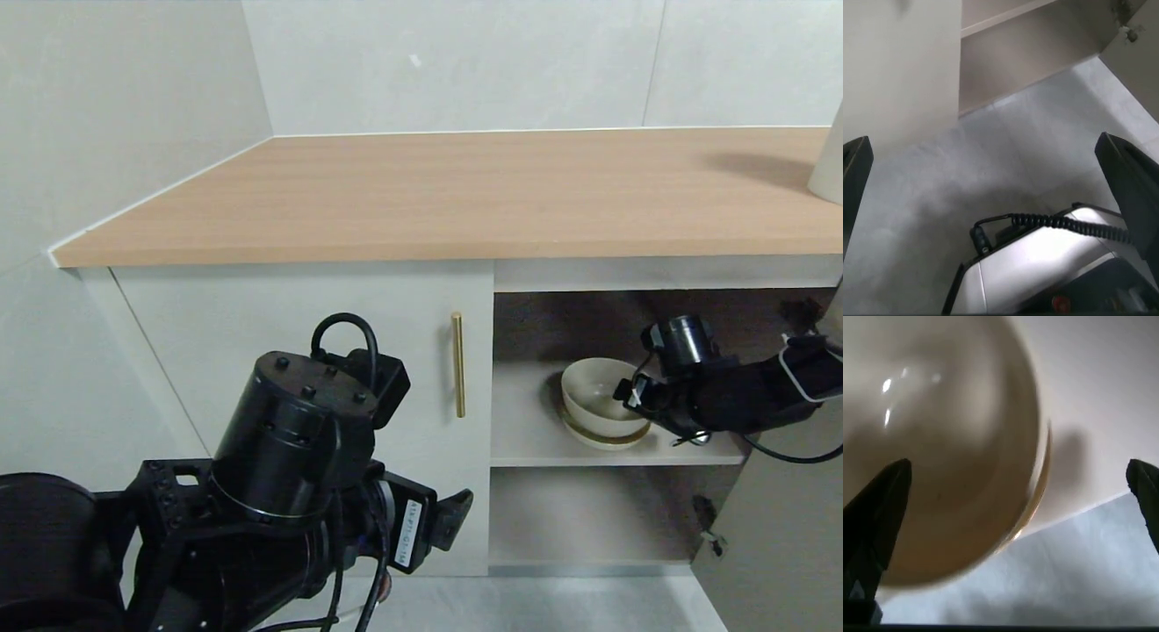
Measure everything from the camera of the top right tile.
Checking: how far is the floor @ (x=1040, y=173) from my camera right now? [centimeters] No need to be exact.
78 centimeters
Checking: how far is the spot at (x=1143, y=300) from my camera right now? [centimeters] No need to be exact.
51 centimeters
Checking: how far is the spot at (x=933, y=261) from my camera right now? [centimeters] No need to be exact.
69 centimeters
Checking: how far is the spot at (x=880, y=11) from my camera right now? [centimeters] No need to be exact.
25 centimeters
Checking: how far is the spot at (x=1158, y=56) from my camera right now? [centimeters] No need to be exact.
61 centimeters
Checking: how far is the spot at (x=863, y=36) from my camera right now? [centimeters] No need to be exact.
27 centimeters
